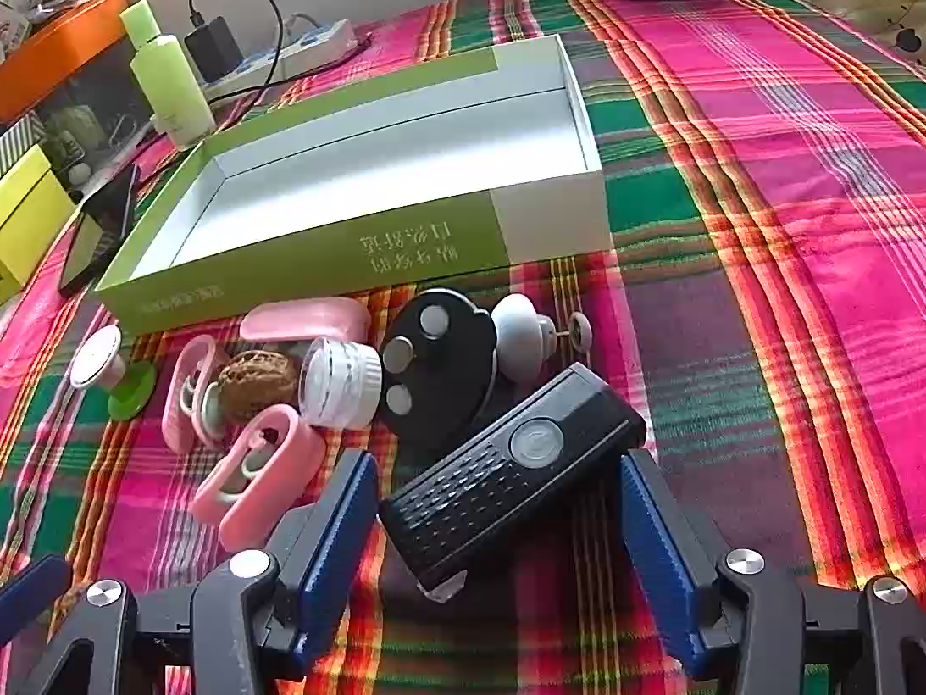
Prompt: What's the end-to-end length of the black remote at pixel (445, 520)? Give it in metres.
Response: about 0.064 metres

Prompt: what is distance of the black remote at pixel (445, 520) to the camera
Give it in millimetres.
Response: about 114 millimetres

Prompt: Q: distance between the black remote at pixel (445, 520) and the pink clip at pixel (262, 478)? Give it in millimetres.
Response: about 61 millimetres

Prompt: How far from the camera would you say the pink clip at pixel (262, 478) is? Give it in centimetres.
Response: about 13.7 centimetres

